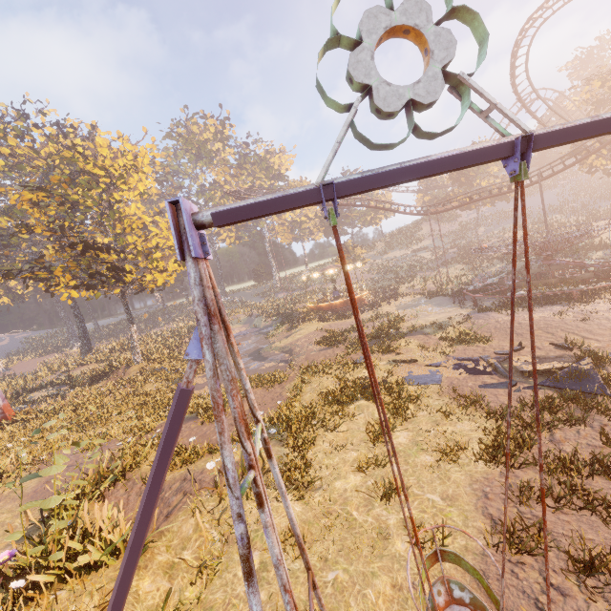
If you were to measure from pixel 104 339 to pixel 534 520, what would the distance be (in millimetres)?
69138

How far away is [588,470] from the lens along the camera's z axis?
6633 millimetres

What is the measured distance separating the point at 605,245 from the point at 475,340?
90.1 feet

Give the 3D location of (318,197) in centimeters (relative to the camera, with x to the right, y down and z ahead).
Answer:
(9, -78, 219)

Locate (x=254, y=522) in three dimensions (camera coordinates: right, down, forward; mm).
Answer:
(-1172, 4985, 7012)

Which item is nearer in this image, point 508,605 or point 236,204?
point 236,204

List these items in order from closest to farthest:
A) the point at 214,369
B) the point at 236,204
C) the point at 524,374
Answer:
1. the point at 214,369
2. the point at 236,204
3. the point at 524,374

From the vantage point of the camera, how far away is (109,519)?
21.6 ft

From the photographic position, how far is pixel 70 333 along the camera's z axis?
2279 inches

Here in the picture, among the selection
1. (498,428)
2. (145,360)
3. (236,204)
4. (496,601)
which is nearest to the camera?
(236,204)

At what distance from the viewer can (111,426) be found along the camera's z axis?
1633 centimetres

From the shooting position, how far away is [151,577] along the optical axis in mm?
6137

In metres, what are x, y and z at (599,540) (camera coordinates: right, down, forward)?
(4.97, 3.98, 5.17)

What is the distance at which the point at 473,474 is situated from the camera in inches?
287

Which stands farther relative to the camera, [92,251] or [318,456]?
[92,251]

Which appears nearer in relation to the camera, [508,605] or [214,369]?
[214,369]

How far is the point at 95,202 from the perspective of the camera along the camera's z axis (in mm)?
22922

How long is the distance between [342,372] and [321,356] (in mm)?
4274

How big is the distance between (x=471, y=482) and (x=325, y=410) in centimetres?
497

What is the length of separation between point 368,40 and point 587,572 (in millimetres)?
7509

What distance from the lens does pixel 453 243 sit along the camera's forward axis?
2248 inches

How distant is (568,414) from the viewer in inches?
318

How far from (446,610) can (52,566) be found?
23.8 ft
